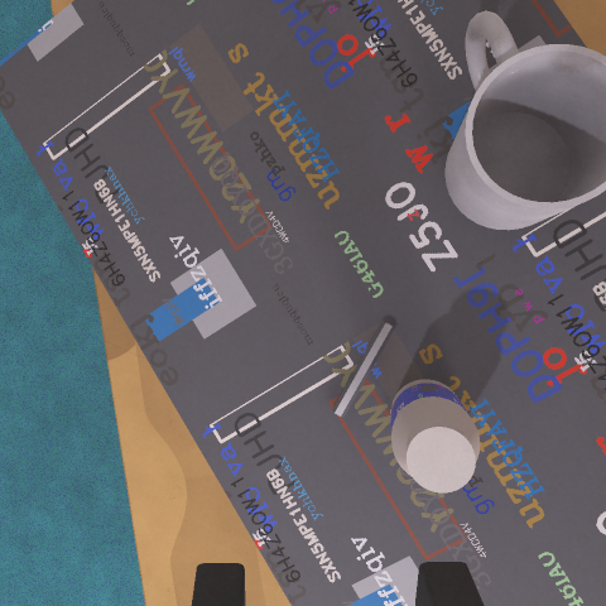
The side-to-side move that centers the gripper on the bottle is 7 centimeters to the right.
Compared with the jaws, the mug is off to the right.
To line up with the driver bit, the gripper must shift right.
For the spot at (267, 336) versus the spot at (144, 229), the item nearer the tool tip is the spot at (267, 336).
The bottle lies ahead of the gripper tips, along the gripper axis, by 15 centimeters.
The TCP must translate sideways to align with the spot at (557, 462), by 16 centimeters to the right.
